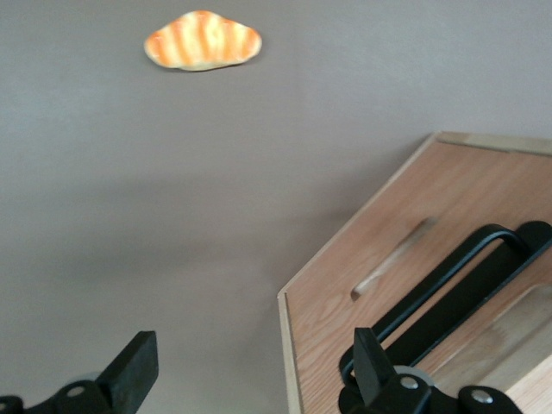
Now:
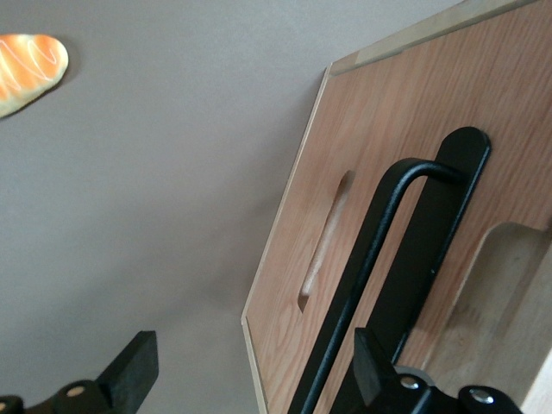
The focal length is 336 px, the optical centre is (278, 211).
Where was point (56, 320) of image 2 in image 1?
[148, 230]
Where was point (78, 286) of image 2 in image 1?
[176, 212]
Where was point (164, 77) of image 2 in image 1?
[314, 89]
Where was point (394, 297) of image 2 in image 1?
[448, 307]
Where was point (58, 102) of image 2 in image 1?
[233, 75]
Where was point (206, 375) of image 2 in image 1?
[229, 325]
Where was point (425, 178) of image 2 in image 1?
[502, 241]
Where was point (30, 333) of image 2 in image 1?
[126, 231]
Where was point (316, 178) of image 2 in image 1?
[397, 212]
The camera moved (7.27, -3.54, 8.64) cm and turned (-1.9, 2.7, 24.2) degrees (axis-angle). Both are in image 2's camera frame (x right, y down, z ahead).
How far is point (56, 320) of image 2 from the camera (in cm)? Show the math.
In image 1: (148, 230)
Lens distortion: small
Without the rotation = (148, 230) rotated by (1.9, -2.7, -24.2) degrees = (148, 275)
Disparity in x = 148 - 56 = 92 px
Pixels from centre = 148 - 278 = -130 px
Depth = (focal length · move right - pixels from centre · move ahead) / disparity = (336 · 7.27 - (-130) · 8.64) / 92 = (2442.72 - (-1123.2)) / 92 = 3565.92 / 92 = 38.8 cm
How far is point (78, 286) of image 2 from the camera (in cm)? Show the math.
In image 1: (176, 212)
Lens distortion: small
Without the rotation = (176, 212) rotated by (1.9, -2.7, -24.2) degrees = (166, 247)
Disparity in x = 166 - 78 = 88 px
Pixels from centre = 166 - 278 = -112 px
Depth = (focal length · move right - pixels from centre · move ahead) / disparity = (336 · 7.27 - (-112) · 8.64) / 88 = (2442.72 - (-967.68)) / 88 = 3410.4 / 88 = 38.8 cm
